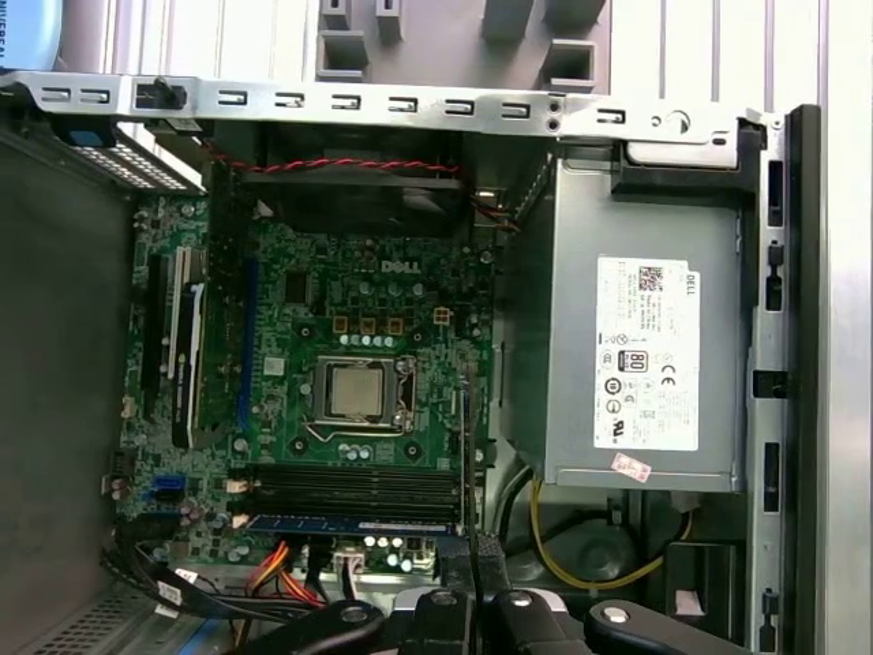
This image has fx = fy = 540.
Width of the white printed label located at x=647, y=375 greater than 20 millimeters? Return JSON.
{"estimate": true}
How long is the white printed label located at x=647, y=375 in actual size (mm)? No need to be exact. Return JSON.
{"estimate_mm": 77}
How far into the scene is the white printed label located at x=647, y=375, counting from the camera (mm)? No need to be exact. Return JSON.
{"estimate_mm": 219}
